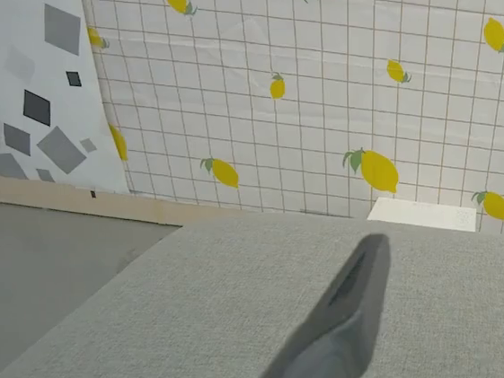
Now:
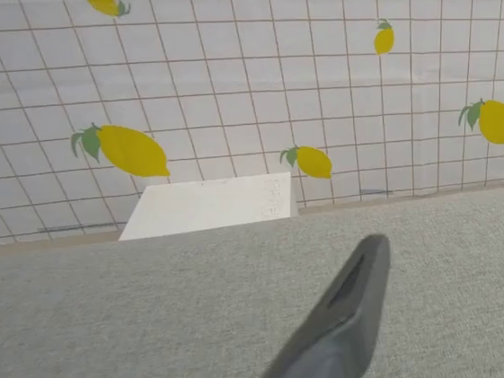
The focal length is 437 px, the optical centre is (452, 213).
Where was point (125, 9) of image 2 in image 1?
[407, 78]
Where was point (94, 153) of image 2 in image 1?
[355, 167]
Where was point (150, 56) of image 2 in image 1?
[411, 111]
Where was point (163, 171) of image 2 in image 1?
[392, 189]
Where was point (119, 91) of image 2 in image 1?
[385, 130]
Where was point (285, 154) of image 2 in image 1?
[476, 195]
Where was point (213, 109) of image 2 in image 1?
[438, 153]
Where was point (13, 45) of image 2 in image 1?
[334, 90]
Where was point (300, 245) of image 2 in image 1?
out of view
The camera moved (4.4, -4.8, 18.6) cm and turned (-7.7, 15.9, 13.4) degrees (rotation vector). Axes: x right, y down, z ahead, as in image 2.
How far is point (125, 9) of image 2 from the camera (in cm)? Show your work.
In image 1: (407, 78)
Lens distortion: too large to triangulate
Depth by eye: about 54.3 cm
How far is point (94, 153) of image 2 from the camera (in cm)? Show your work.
In image 1: (355, 167)
Lens distortion: too large to triangulate
Depth by eye: about 62.3 cm
